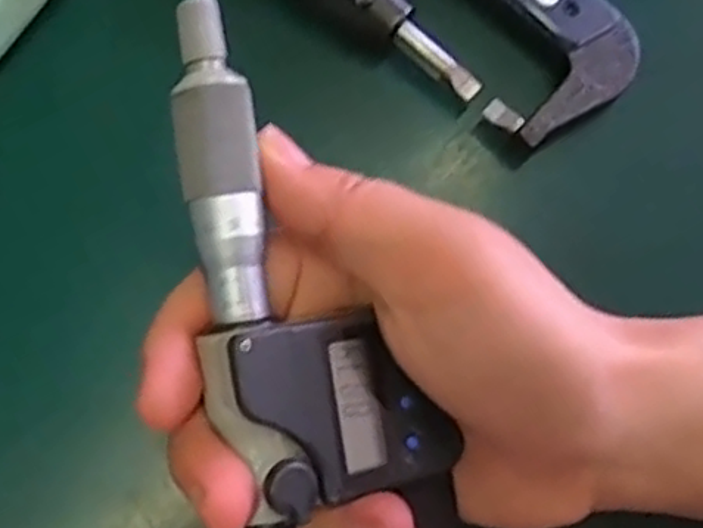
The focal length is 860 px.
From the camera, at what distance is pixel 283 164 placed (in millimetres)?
195

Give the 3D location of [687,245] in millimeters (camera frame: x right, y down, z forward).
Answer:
(139, -7, 378)

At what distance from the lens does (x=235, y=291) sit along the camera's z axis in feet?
0.619

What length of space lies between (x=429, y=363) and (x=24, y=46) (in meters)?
0.176

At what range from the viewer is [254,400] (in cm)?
18.0

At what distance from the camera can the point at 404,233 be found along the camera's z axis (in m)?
0.186

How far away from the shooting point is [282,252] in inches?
7.95

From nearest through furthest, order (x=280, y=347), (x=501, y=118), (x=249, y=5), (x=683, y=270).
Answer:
(x=280, y=347) → (x=501, y=118) → (x=249, y=5) → (x=683, y=270)

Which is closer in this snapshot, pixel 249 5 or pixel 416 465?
pixel 416 465

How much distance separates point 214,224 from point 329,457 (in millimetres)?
57

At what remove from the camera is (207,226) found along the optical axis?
0.188 metres

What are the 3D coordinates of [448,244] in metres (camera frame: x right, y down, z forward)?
(0.020, -0.004, 0.184)

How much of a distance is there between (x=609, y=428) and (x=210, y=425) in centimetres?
8.7

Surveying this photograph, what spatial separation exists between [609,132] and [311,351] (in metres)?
0.231

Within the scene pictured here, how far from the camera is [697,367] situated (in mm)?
195

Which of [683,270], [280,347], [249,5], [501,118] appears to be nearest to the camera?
[280,347]

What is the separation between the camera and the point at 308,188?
0.627ft

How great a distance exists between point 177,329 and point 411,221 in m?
0.057

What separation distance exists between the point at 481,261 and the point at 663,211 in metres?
0.219

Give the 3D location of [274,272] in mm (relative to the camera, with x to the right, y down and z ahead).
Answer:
(-18, 2, 202)

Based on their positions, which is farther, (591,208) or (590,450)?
(591,208)

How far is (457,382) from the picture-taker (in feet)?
0.620

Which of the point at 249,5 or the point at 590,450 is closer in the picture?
the point at 590,450
